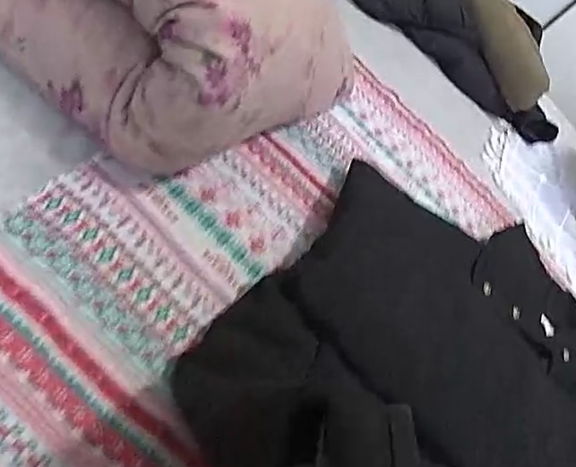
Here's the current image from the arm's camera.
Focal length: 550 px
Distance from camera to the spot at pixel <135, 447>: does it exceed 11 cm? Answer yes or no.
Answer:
Yes.
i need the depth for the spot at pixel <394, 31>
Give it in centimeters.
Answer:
Estimated at 91.8 cm.
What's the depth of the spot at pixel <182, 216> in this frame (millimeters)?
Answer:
Estimated at 384 mm.
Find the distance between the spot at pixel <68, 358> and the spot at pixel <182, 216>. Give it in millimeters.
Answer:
Approximately 145 mm.
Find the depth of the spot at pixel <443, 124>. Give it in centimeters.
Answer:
The camera is 80.0 cm from the spot at pixel <443, 124>.
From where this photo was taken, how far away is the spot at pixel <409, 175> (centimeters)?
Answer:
I'd estimate 63.8 cm.
